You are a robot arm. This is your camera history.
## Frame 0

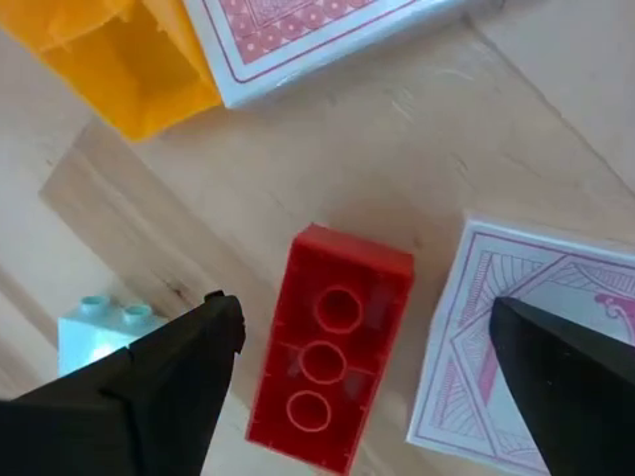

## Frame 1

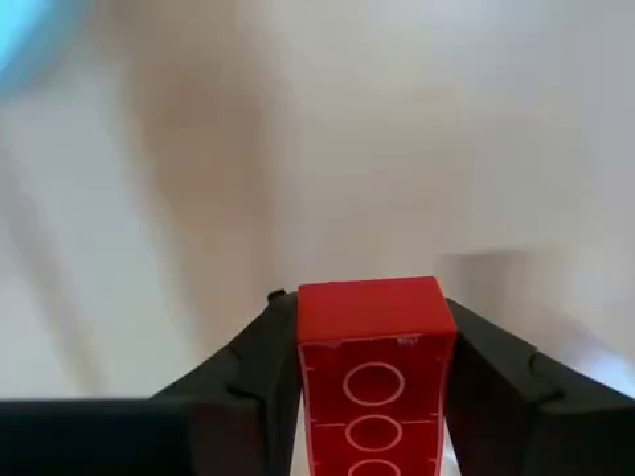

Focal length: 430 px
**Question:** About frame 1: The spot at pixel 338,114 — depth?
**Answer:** 0.118 metres

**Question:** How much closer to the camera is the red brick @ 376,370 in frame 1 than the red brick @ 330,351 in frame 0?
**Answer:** 0.030 metres

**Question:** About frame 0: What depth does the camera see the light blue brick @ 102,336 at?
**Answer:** 0.137 metres

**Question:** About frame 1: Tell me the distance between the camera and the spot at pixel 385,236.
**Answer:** 0.134 metres

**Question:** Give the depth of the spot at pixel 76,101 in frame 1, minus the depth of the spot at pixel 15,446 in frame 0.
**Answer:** 0.074 metres

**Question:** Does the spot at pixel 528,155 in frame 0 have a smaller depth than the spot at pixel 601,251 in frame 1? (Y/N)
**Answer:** Y

